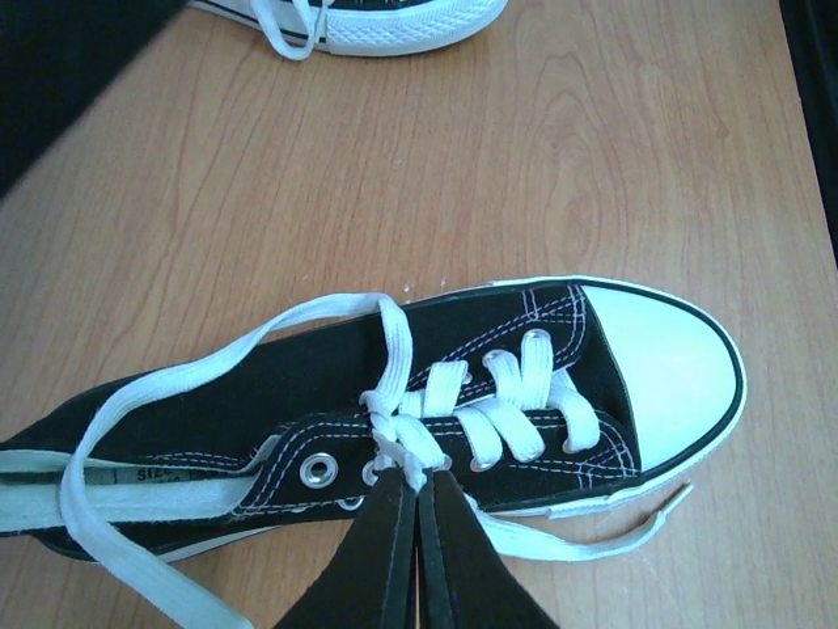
Query: in the frame, does the shoe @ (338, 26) sit left or right of the toe cap @ (678, 367)?
Result: Left.
Query: The toe cap @ (678, 367) is the goal; which way does the shoe move relative to the camera: farther or closer?
Result: Closer.
Query: If the robot picked up the toe cap @ (678, 367), which way would it have to carry it in the image to reach the shoe, down or up?
Result: Up.
